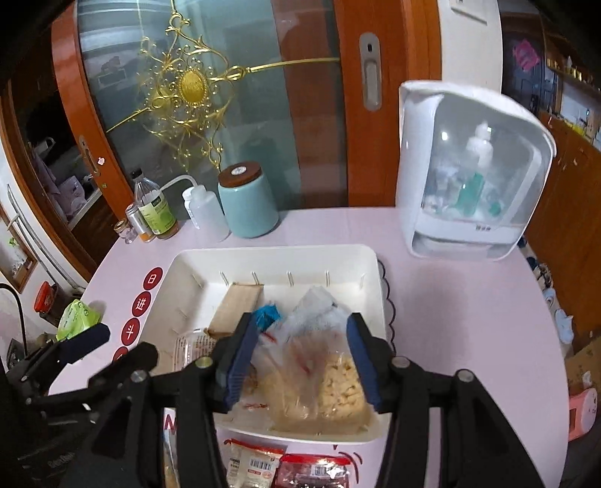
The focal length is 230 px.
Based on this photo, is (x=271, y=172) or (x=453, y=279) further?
(x=271, y=172)

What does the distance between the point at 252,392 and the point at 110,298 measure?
0.443 m

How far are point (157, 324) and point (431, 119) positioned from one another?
461 mm

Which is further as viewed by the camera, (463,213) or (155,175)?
(155,175)

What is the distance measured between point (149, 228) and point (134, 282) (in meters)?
0.158

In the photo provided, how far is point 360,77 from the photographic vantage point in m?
0.310

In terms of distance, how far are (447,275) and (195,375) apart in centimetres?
41.0

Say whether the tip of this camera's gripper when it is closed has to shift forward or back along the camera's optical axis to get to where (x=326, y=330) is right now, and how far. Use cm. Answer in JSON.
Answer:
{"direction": "forward", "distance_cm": 15.5}

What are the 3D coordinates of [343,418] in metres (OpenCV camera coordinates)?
(0.048, 0.182, 0.213)

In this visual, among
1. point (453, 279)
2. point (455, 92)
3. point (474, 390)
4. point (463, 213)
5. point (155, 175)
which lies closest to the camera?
point (474, 390)

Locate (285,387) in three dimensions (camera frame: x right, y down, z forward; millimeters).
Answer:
(-18, 148, 235)

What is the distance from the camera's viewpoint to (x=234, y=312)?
0.323m

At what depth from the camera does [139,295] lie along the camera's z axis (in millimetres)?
408

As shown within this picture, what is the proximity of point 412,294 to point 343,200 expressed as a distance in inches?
11.65

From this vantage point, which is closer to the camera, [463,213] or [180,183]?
[463,213]

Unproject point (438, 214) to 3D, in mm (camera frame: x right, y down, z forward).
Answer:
(202, -65, 292)

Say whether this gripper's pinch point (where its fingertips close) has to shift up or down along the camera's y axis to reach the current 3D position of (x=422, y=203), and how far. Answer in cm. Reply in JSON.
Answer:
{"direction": "up", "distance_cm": 11.7}

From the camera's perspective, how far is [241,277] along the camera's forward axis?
1.242ft

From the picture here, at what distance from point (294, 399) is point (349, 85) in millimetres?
497

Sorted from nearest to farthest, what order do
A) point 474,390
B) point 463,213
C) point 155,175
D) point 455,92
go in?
point 474,390 → point 455,92 → point 463,213 → point 155,175

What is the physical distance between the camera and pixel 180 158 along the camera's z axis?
477mm

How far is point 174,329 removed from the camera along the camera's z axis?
317 millimetres

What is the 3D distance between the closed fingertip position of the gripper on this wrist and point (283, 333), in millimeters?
165

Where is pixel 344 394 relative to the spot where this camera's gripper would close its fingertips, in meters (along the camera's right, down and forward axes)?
(0.049, 0.121, 0.101)

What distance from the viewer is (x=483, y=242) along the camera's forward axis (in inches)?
11.70

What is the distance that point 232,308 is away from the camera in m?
0.329

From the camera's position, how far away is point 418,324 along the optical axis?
303 mm
